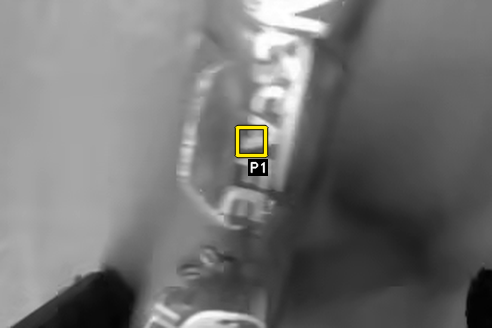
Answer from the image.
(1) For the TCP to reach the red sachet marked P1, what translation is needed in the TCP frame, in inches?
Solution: 0.3 inches to the left / 1.4 inches up / 0.1 inches back
